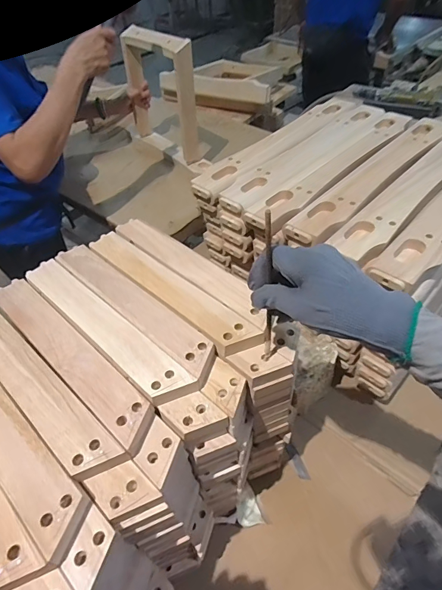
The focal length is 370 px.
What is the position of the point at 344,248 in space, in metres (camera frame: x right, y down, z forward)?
(0.183, -0.069, 0.548)

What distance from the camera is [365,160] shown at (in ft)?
2.34

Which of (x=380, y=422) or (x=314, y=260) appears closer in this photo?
(x=314, y=260)

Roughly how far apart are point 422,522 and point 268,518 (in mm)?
919

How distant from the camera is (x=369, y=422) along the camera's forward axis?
66.5cm

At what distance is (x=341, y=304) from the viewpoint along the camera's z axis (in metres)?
0.27

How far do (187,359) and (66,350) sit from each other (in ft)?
0.45

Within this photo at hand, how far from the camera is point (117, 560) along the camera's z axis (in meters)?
0.33

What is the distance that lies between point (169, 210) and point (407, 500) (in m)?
0.82

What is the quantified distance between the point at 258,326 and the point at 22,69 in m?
1.01

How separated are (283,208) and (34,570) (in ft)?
1.85

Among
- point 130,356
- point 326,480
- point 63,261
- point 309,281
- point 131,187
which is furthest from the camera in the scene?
point 131,187

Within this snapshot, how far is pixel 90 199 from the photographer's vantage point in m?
1.10

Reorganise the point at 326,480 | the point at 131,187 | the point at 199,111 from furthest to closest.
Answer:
1. the point at 199,111
2. the point at 131,187
3. the point at 326,480

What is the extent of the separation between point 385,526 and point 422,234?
445mm

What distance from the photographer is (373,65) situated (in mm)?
2165

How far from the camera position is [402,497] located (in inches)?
23.02

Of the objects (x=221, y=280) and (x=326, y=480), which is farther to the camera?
(x=326, y=480)

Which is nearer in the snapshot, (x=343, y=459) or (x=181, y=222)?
(x=343, y=459)

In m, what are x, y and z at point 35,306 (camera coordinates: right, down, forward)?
(-0.234, 0.015, 0.465)

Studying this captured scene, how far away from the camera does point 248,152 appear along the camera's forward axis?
0.78 metres

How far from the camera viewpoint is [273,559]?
54.2cm

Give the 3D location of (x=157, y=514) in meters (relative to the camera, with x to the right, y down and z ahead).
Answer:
(-0.058, 0.199, 0.335)
